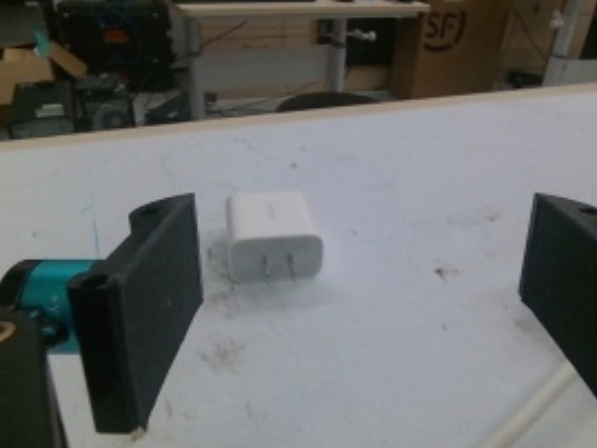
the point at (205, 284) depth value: 25 cm
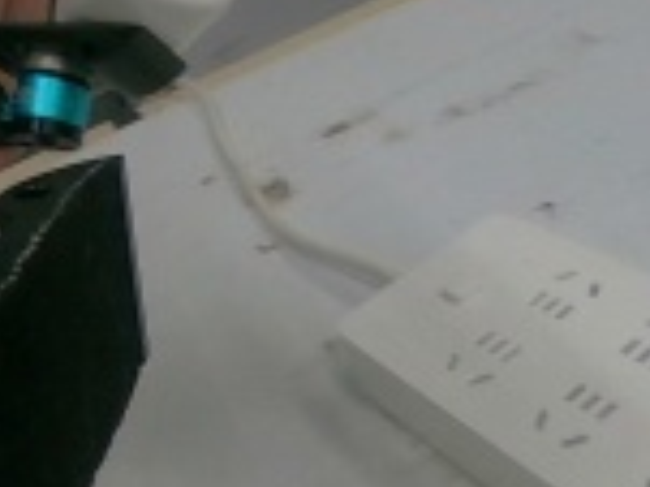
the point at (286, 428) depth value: 35 cm
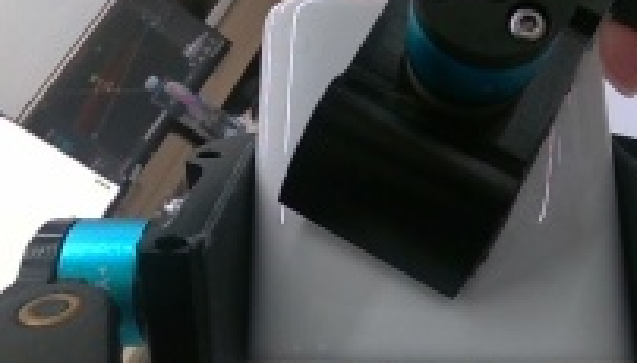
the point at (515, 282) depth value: 9 cm
